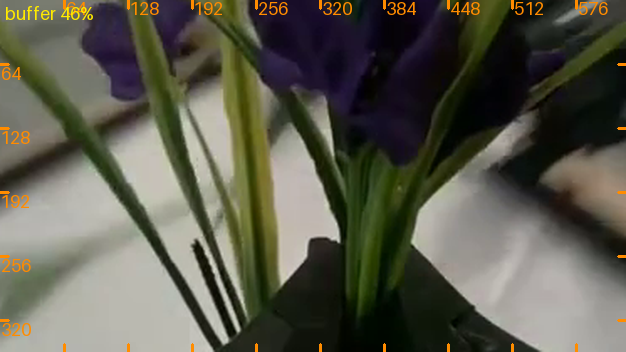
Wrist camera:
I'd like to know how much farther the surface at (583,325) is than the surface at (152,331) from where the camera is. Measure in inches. ~6.3 in
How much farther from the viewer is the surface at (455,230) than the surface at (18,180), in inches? ~5.8 in
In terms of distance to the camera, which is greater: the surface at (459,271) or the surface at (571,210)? the surface at (571,210)
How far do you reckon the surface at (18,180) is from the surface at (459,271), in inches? ~17.8 in
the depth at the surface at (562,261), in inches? ~25.9 in
